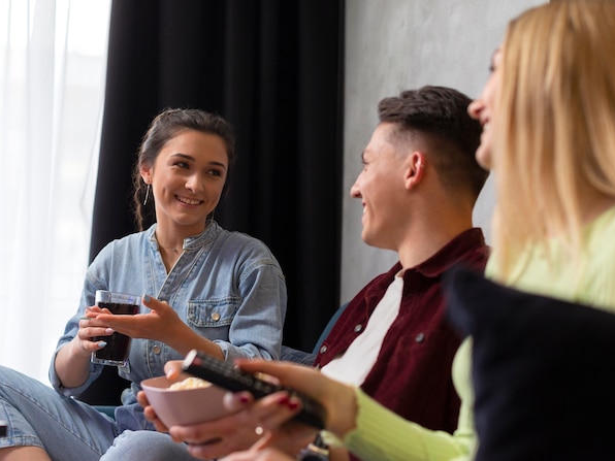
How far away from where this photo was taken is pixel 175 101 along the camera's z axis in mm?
3120

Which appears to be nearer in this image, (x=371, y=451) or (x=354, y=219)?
(x=371, y=451)

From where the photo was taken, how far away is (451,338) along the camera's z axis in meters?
1.42

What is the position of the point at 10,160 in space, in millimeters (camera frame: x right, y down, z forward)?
(-1110, -262, 3017)

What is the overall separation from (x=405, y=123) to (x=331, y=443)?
71 cm

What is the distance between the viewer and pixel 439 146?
5.31ft

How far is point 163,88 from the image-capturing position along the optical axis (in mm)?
3133

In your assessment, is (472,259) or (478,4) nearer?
(472,259)

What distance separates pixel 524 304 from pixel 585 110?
13.2 inches

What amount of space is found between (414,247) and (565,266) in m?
0.72

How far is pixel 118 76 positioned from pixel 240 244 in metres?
1.10

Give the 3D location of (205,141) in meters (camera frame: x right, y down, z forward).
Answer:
(-0.30, -0.26, 2.38)

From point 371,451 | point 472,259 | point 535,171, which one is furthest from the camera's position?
point 472,259

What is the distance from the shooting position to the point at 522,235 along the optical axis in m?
0.94

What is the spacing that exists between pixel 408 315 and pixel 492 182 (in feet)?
2.33

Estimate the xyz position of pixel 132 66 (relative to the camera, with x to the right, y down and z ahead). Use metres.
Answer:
(-0.67, -0.63, 3.11)

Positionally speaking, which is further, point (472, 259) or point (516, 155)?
point (472, 259)

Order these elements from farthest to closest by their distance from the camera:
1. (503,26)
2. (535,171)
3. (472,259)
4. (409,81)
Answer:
1. (409,81)
2. (503,26)
3. (472,259)
4. (535,171)

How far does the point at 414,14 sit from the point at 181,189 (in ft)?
3.18

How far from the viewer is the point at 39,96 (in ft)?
10.0

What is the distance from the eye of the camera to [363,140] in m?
3.01

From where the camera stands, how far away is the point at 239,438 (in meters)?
1.07

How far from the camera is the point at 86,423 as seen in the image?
7.03 ft
